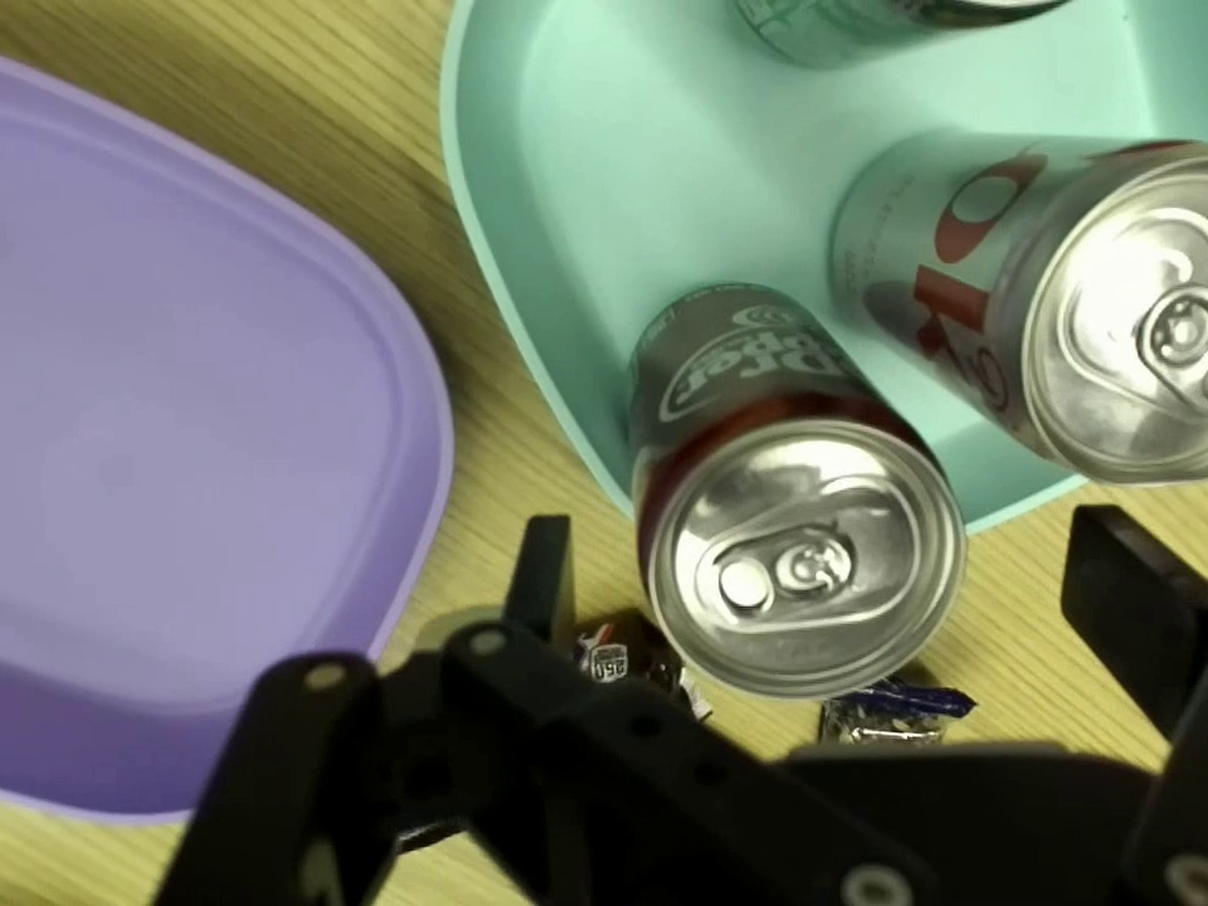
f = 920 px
toward the lid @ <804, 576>, the camera-relative depth direction for the teal tray @ <658, 155>: closer
Left/right direction to push the purple plate @ <144, 438> to the lid: right.
The side of the image the purple plate @ <144, 438> must move toward to reach the teal tray @ <658, 155> is the right.
In this shot, the vertical image direction of the teal tray @ <658, 155> with respect to the lid is up.
